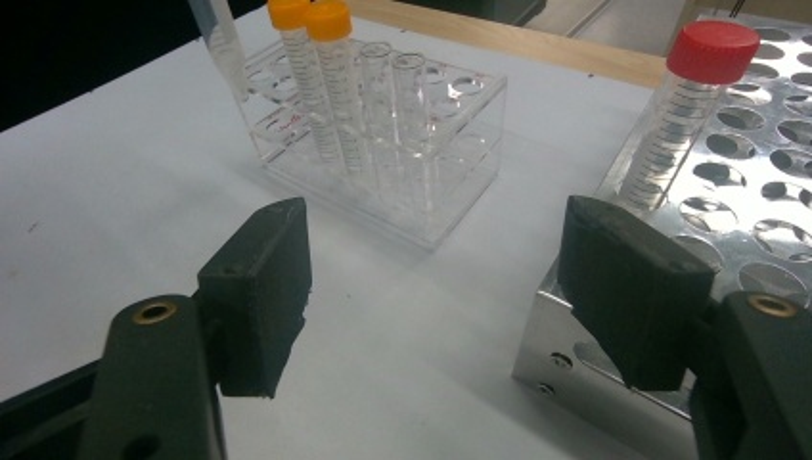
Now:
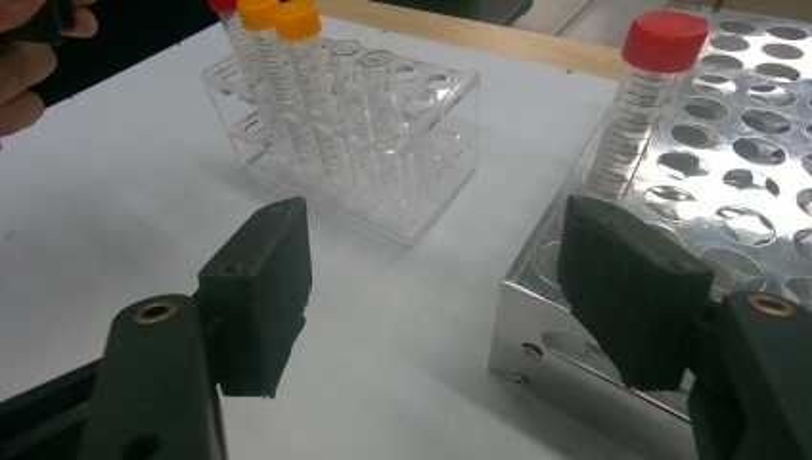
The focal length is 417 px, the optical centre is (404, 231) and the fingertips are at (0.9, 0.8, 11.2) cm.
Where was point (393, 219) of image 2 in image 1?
[415, 222]
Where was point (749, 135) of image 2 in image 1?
[787, 146]
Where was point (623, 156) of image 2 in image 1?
[656, 166]
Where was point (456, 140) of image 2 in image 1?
[481, 144]
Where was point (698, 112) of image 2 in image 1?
[731, 121]
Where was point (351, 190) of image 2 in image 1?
[373, 192]
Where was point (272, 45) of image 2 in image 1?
[301, 45]
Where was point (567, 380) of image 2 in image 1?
[595, 391]
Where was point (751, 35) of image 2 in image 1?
[786, 43]
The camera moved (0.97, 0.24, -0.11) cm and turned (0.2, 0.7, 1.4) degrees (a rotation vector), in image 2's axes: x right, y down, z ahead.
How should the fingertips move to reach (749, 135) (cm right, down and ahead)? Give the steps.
In image 1: (787, 146)
Lens distortion: small
Corrected for the turn = (787, 146) rotated by (-0.2, -0.7, -1.4) degrees = (775, 139)
Disparity in x = 775 − 749 = 26 px
Pixels from centre = 775 − 404 = 371 px
Depth = (focal length × move right − pixels from centre × move ahead) / disparity = (417 × 0.97 − 371 × (-0.11)) / 26 = (404.49 − (-40.81)) / 26 = 445.3 / 26 = 17.1 cm
Right of the camera ≈ 14.3 cm
Down from the camera ≈ -4.0 cm
From the fingertips = (right, down, depth) − fingertips = (14.3, -4.0, 17.1) − (0.9, 0.8, 11.2) = (13.4, -4.8, 5.9) cm
Between the fingers? no
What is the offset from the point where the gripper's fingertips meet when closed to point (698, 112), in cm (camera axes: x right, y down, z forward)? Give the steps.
In image 1: (731, 121)
Lens distortion: small
Corrected for the turn = (731, 121) rotated by (-0.2, -0.7, -1.4) degrees = (720, 116)
Disparity in x = 720 − 698 = 22 px
Pixels from centre = 720 − 404 = 316 px
Depth = (focal length × move right − pixels from centre × move ahead) / disparity = (417 × 0.97 − 316 × (-0.11)) / 22 = (404.49 − (-34.76)) / 22 = 439.25 / 22 = 20.0 cm
Right of the camera = (x − centre x) × depth / focal length = (698 − 404) × 20.0 / 417 = 14.1 cm
Down from the camera = (y − centre y) × depth / focal length = (112 − 231) × 20.0 / 417 = -5.7 cm
From the fingertips = (right, down, depth) − fingertips = (14.1, -5.7, 20.0) − (0.9, 0.8, 11.2) = (13.2, -6.5, 8.8) cm
Between the fingers? no
